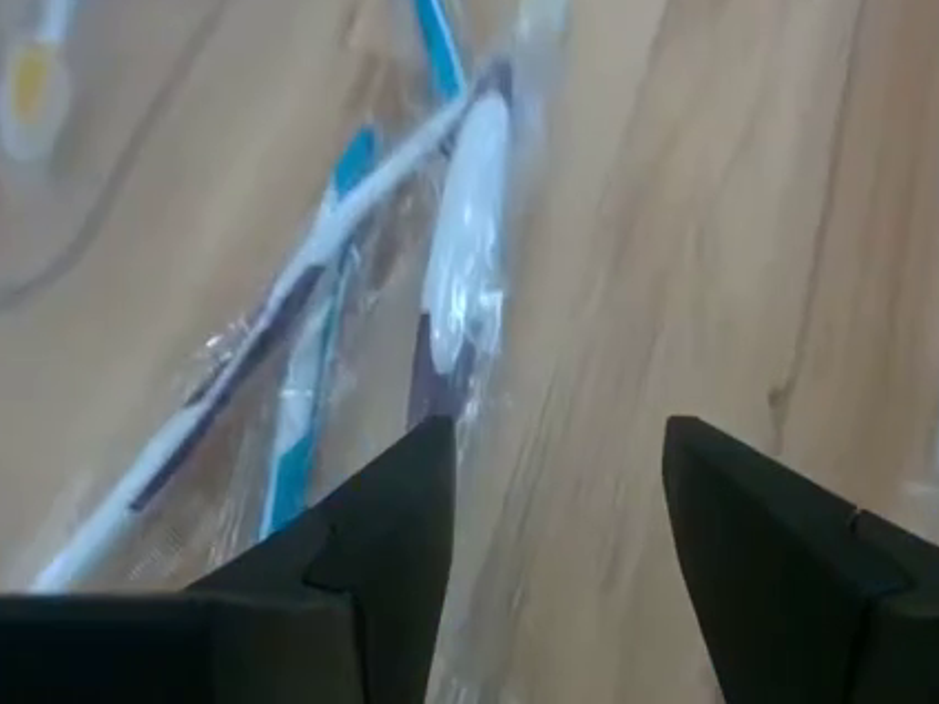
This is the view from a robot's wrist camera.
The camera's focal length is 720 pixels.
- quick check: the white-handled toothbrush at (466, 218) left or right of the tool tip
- Hmm, left.
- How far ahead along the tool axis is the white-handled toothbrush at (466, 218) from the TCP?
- About 79 mm, forward only.
